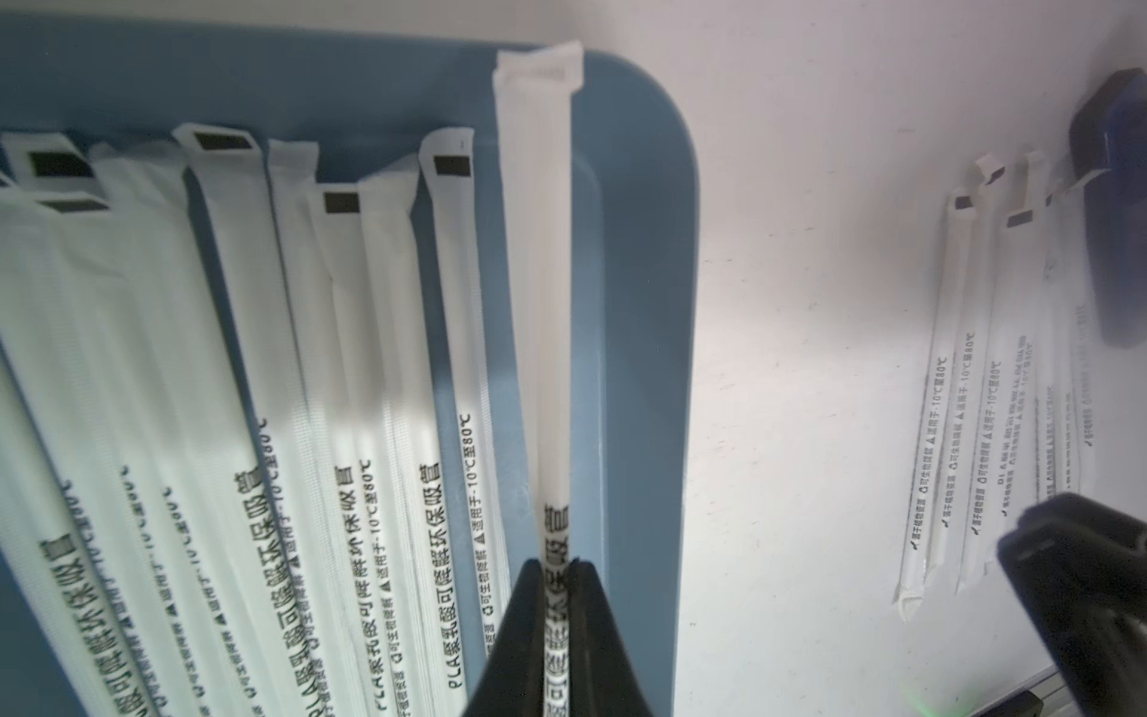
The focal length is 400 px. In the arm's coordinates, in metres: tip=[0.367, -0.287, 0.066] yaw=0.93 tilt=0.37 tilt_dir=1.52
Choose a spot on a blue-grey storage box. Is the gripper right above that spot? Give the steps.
Blue-grey storage box: pixel (113, 80)
Where the gripper would land: (524, 467)
Offset right in the picture ≈ -0.078 m
Offset up in the picture ≈ 0.101 m
Picture right, in the arm's axes = (cos(yaw), sin(yaw)) = (cos(0.93), sin(0.93)) = (0.598, 0.802)
Picture up, in the arm's axes = (-sin(yaw), cos(yaw)) = (-0.802, 0.598)
Move = offset right × picture right + offset up × picture up = -0.078 × (0.598, 0.802) + 0.101 × (-0.802, 0.598) = (-0.128, -0.002) m
New position = tip + move = (0.367, -0.287) + (-0.128, -0.002) = (0.239, -0.289) m
Length of the move = √((-0.128)² + (-0.002)²) = 0.128 m
Lined up (within 0.02 m)? 0.128 ≥ 0.02, so no
